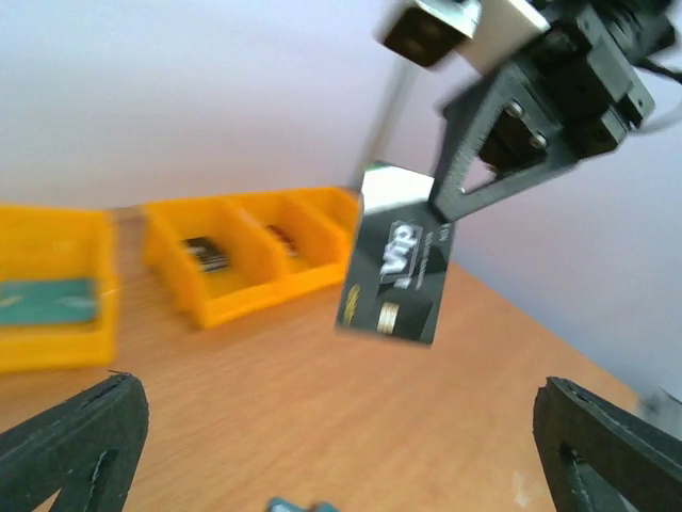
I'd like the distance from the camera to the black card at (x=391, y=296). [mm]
206
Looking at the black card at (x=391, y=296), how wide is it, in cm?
4.9
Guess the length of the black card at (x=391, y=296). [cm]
8.3
